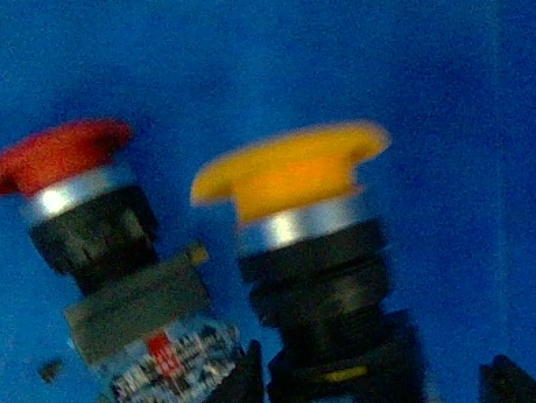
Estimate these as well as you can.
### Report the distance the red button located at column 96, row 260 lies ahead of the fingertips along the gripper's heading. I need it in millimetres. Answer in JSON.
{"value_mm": 28}

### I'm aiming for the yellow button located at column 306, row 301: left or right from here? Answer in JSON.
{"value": "left"}

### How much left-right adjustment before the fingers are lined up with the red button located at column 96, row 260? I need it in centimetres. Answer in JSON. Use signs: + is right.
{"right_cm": -5.9}

